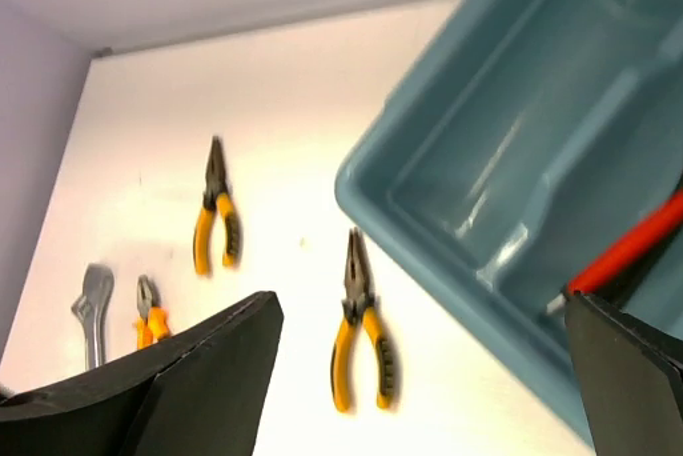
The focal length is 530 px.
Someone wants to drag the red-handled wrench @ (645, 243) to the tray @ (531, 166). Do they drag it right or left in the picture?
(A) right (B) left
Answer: B
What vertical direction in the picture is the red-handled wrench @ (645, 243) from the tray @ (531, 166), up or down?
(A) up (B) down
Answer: B
